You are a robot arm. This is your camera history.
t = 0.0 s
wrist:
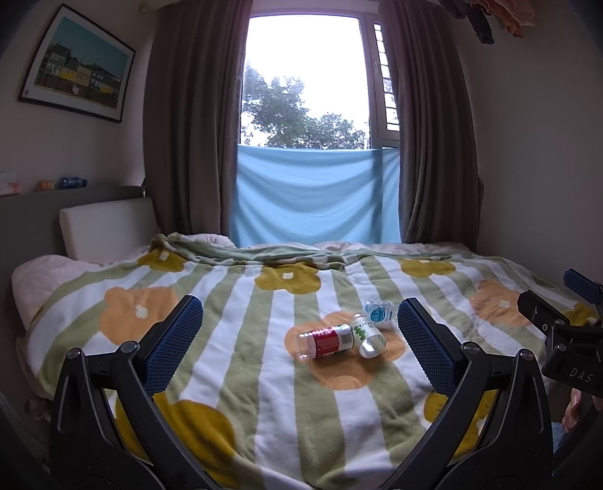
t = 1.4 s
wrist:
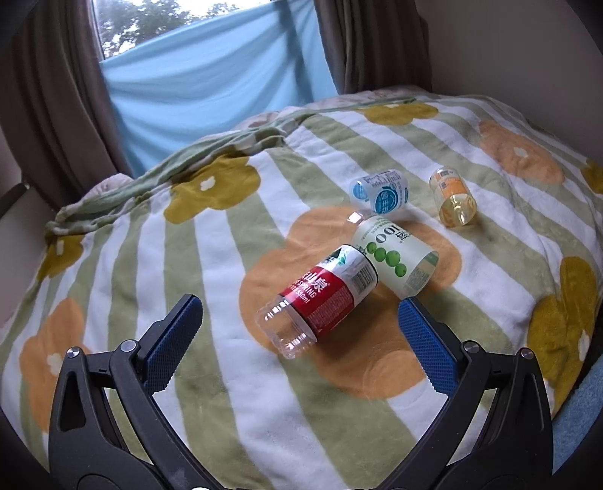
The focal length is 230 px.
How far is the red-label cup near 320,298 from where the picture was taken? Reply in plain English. Its depth is about 0.21 m.
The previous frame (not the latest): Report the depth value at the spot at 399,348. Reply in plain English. Its depth is about 0.47 m.
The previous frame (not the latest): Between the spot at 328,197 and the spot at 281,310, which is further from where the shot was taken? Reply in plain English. Probably the spot at 328,197.
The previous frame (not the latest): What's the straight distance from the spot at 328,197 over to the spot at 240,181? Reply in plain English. Best guess: 0.56 m.
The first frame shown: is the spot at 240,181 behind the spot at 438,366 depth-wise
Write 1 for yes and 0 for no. 1
